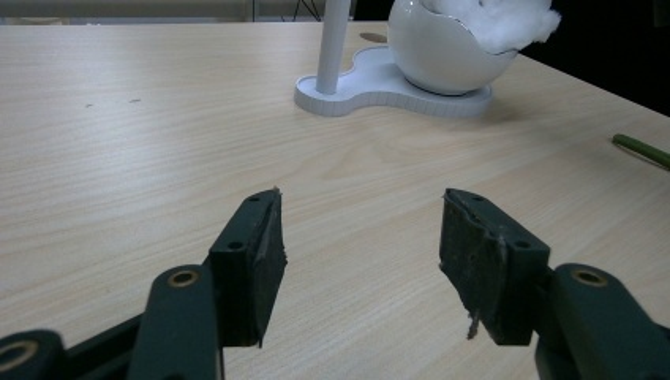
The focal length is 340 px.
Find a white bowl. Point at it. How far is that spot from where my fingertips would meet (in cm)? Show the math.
Where the fingertips would meet: pixel (364, 213), depth: about 11.4 cm
White bowl: pixel (444, 64), depth: about 32.1 cm
Forward = object depth - fingertip depth = 32.1 - 11.4 = 20.7 cm
Right of the fingertips: about 9.4 cm
Down from the fingertips: about -12.6 cm
Distance = sqrt(forward^2 + right^2 + down^2) = sqrt(20.7^2 + 9.4^2 + (-12.6)^2) = 26.0 cm
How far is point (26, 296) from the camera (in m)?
0.147
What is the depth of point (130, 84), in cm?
30.3
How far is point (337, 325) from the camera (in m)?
0.161
